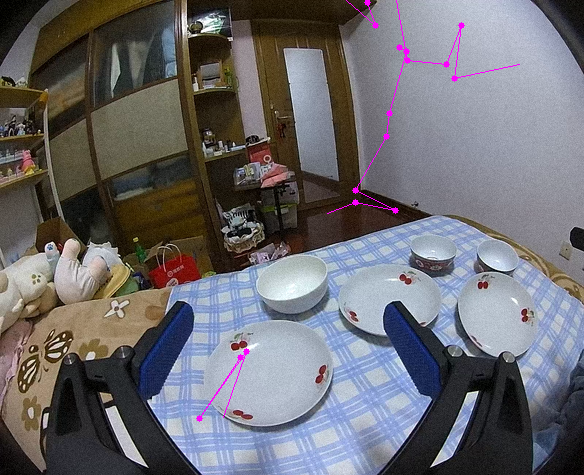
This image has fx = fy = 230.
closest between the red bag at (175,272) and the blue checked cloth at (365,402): blue checked cloth
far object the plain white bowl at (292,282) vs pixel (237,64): pixel (237,64)
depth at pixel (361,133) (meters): 2.1
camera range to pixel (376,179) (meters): 2.1
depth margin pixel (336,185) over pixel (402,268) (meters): 1.9
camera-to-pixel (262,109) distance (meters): 1.8
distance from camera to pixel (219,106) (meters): 1.3
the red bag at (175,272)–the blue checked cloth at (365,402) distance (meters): 1.0
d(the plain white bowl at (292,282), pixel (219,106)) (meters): 1.4
